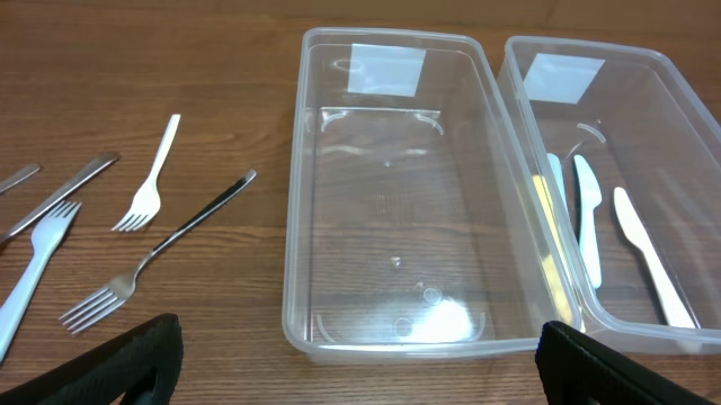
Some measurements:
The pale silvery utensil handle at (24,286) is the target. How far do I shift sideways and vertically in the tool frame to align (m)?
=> Left: 0.275 m and down: 0.119 m
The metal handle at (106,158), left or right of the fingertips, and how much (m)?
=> Left: 0.264 m
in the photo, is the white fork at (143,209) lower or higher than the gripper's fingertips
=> Higher
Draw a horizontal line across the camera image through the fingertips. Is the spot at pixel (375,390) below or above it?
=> Below
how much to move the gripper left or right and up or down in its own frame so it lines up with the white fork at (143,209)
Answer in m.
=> Left: 0.208 m and down: 0.086 m
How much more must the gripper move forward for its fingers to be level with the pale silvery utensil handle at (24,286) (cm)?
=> 16.4 cm
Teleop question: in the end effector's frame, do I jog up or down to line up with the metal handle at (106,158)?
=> Down
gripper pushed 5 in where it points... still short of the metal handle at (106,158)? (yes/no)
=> Yes
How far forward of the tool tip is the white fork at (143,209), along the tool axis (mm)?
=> 238 mm
